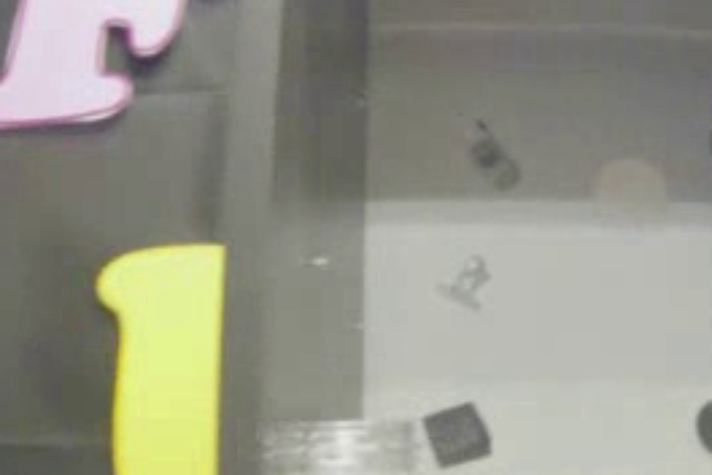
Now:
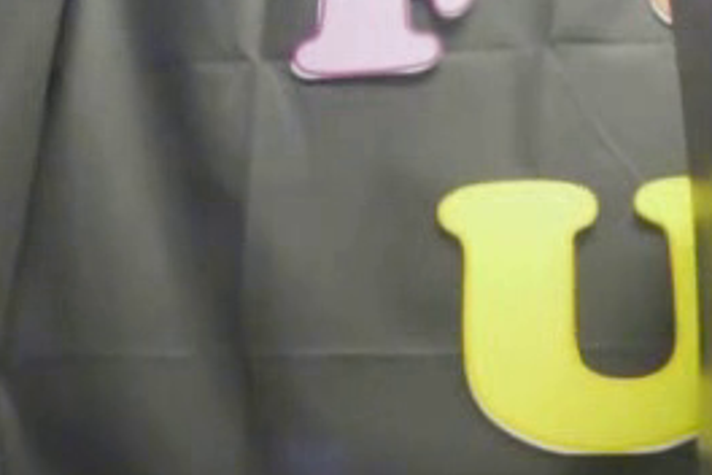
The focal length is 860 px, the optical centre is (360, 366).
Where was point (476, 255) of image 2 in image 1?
[132, 332]
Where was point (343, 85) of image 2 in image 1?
[22, 135]
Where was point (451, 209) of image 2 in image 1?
[112, 278]
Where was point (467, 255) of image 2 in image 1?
[124, 331]
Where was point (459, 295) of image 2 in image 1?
[112, 378]
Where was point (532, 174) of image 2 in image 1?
[204, 237]
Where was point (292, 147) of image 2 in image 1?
out of view
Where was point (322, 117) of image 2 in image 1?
out of view
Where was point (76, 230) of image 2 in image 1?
out of view
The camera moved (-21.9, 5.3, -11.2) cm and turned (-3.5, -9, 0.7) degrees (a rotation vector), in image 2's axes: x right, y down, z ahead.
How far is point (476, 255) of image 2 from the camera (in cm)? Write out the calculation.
In image 1: (132, 332)
Lens distortion: too large to triangulate
Estimated depth ≈ 93.6 cm
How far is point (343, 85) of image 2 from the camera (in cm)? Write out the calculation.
In image 1: (22, 135)
Lens distortion: too large to triangulate
Estimated depth ≈ 101.4 cm
